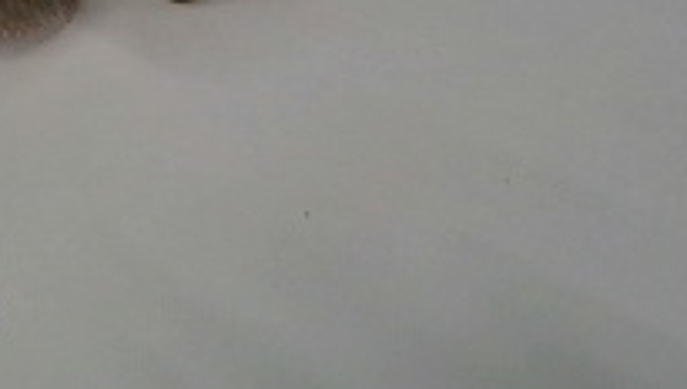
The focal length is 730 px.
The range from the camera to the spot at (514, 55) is 264 mm.
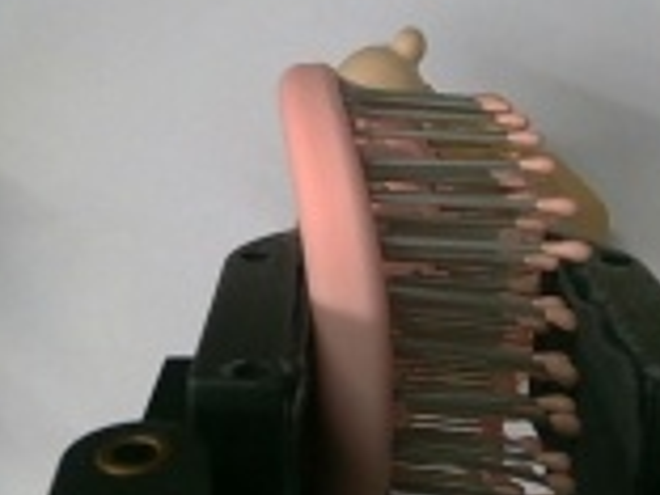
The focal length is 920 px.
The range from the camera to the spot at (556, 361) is 91 mm.
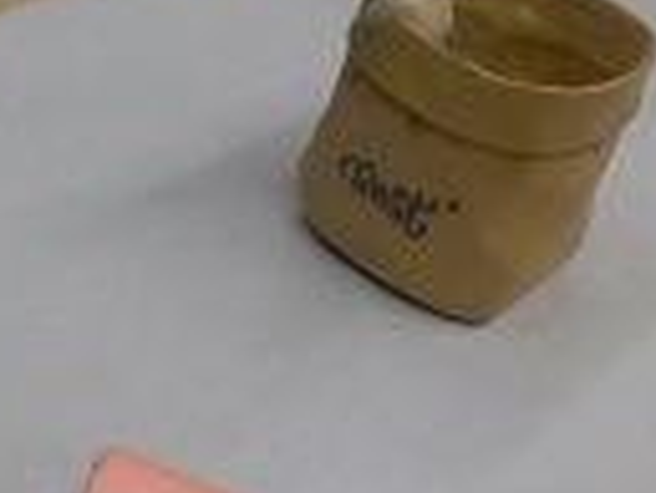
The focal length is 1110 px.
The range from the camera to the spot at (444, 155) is 294 mm.
